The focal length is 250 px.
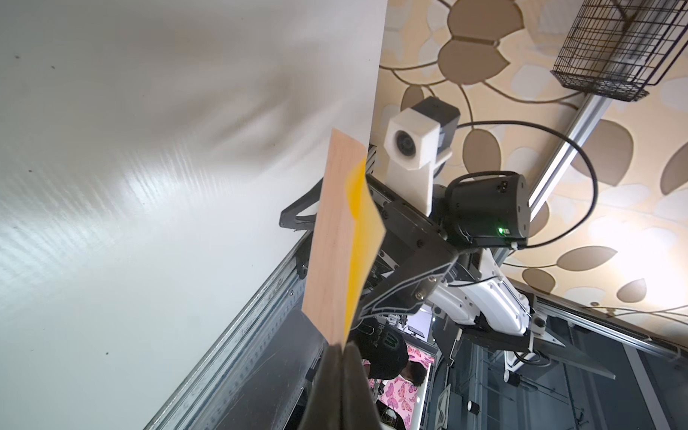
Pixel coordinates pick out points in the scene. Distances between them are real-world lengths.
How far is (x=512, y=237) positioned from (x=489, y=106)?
0.427 meters

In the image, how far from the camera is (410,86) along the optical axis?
589 mm

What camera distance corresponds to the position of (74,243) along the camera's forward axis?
0.467 feet

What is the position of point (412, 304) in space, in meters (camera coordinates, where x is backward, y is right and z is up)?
(-0.222, 0.061, -0.075)

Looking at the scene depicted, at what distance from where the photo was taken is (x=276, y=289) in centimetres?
39.7

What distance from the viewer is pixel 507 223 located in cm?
22.4

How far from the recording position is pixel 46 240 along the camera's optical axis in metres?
0.131

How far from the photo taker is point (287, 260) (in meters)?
0.400

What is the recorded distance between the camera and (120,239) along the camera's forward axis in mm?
164

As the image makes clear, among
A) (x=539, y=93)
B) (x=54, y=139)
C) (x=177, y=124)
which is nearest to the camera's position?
(x=54, y=139)

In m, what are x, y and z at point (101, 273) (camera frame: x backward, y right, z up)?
(-0.160, -0.157, -0.036)

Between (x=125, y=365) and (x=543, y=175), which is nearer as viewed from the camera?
(x=125, y=365)

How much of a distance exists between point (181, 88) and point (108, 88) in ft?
0.141

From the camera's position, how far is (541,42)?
1.501 feet

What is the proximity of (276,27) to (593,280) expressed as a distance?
0.872 meters

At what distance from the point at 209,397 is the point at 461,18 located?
2.355 feet

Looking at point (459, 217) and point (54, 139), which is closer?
point (54, 139)
